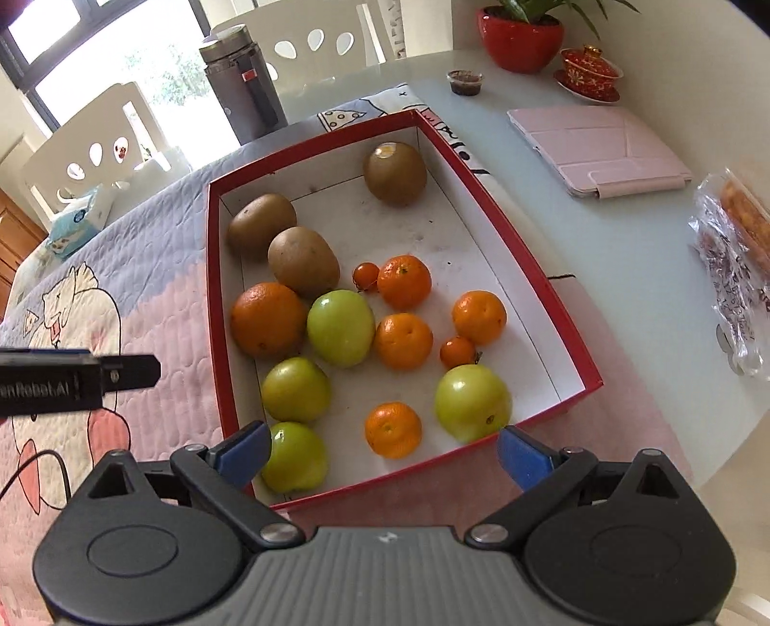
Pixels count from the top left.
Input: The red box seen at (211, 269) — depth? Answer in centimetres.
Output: 25.7 centimetres.
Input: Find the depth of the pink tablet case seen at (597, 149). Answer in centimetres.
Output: Looks like 36.0 centimetres.
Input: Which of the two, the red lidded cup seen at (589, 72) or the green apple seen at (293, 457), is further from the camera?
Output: Farther: the red lidded cup
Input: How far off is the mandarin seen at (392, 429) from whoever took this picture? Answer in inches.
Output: It's 8.7 inches away.
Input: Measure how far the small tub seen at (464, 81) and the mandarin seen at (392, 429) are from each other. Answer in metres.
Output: Somewhere around 0.503 metres.
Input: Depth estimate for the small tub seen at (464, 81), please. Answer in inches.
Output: It's about 16.8 inches away.
